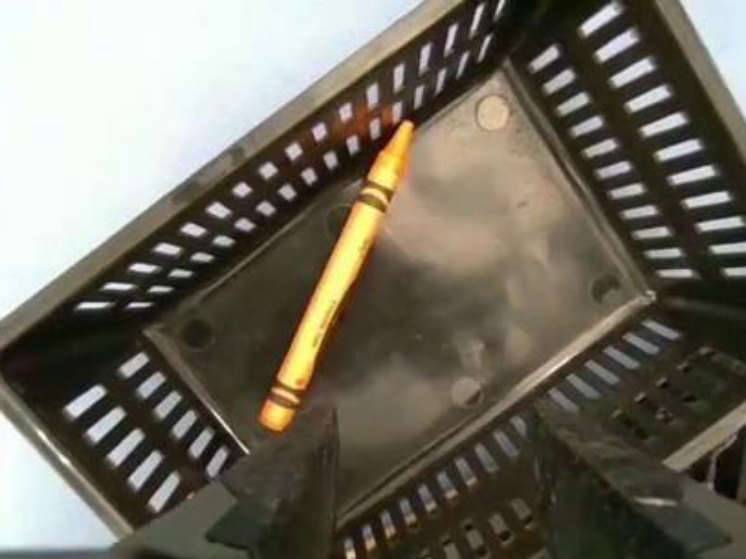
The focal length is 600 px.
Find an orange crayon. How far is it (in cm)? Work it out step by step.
Pixel: (371, 208)
Opposite edges: (271, 427), (409, 121)
Size in the image = sqrt((409 - 271)^2 + (427 - 121)^2) = 336 px
Real size ≈ 9.3 cm
Distance from the camera = focal length * real size / size in the image = 600 * 9.3 / 336 = 16.6 cm
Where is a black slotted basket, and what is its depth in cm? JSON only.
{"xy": [594, 277], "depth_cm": 17.8}
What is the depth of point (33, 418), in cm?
11.9
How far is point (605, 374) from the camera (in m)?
0.169
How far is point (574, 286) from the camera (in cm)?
17.8
